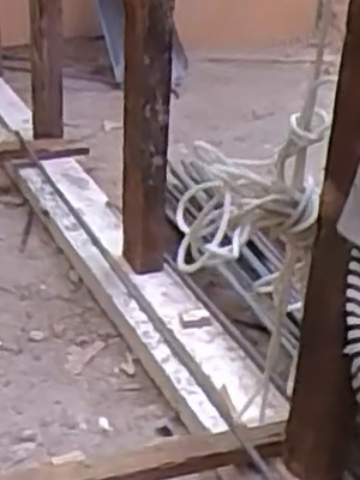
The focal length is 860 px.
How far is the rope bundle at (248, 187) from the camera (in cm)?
87.7
